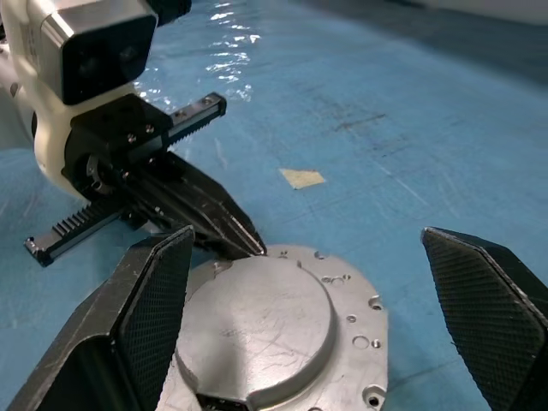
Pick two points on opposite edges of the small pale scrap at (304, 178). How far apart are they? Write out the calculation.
Real size ≈ 2.8 cm
Edges: (286, 178), (325, 180)
Size in the image = sqrt((325 - 286)^2 + (180 - 178)^2) = 39 px
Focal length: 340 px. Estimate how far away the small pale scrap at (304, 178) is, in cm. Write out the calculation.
Distance from the camera = focal length * real size / size in the image = 340 * 2.8 / 39 = 24.4 cm
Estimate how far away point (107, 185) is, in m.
0.165
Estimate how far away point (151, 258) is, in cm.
7.6
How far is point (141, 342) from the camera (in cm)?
6.6
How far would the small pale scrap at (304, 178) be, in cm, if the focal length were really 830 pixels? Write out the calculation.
Distance from the camera = focal length * real size / size in the image = 830 * 2.8 / 39 = 59.6 cm
